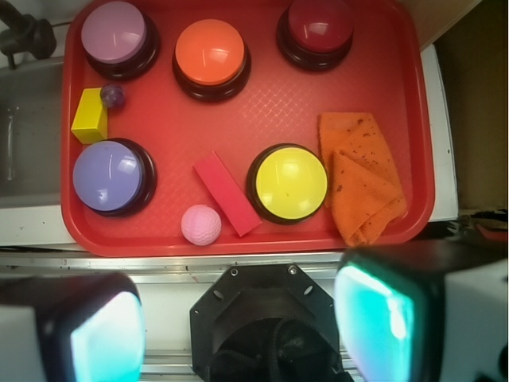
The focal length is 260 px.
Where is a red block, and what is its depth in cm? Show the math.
Pixel: (227, 193)
Opposite edges: (203, 158), (251, 230)
Size in pixels = sqrt((251 - 203)^2 + (230 - 158)^2) = 87 px
Real size ≈ 9.1 cm
Depth = focal length * real size / size in pixels = 260 * 9.1 / 87 = 27.2 cm
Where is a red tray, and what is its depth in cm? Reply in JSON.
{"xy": [168, 239], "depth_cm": 28.4}
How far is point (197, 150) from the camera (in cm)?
29.1
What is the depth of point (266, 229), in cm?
28.6
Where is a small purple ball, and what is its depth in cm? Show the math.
Pixel: (112, 96)
Opposite edges: (101, 96), (124, 96)
Size in pixels = 124 - 101 = 23 px
Real size ≈ 2.4 cm
Depth = focal length * real size / size in pixels = 260 * 2.4 / 23 = 27.1 cm
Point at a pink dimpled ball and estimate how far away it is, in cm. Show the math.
Pixel: (200, 224)
Opposite edges: (180, 225), (221, 225)
Size in pixels = 221 - 180 = 41 px
Real size ≈ 4.0 cm
Depth = focal length * real size / size in pixels = 260 * 4.0 / 41 = 25.4 cm
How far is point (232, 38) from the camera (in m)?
0.27
